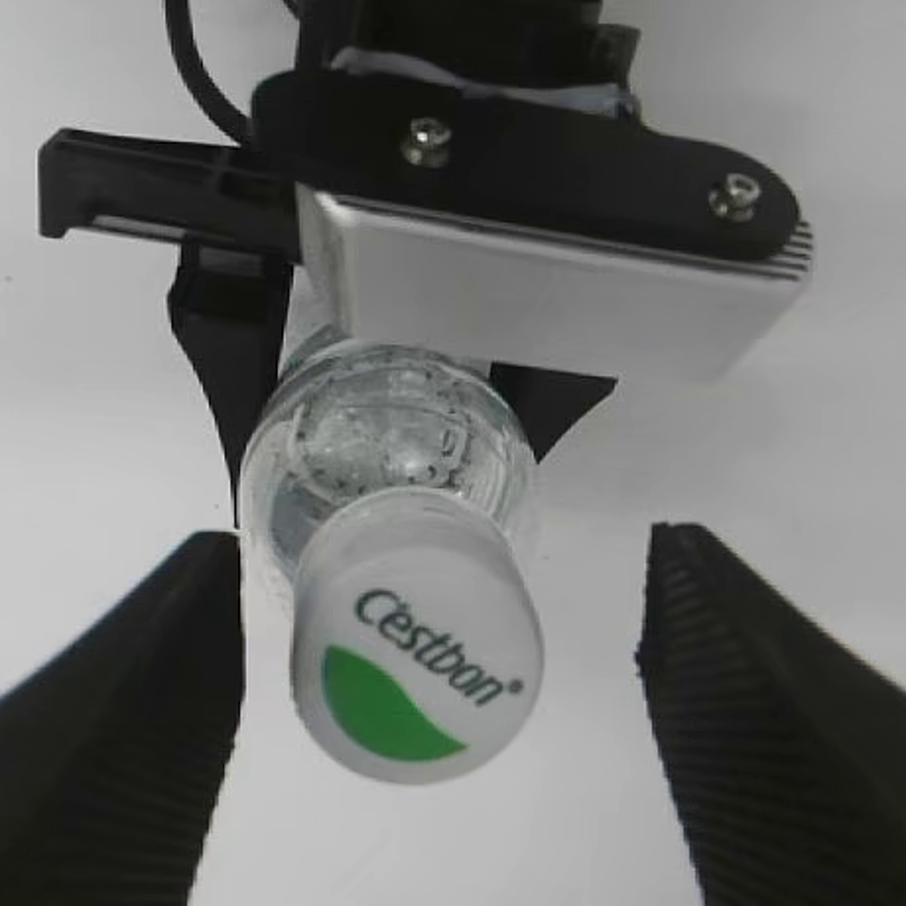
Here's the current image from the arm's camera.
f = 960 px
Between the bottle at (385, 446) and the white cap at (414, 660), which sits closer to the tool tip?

The white cap.

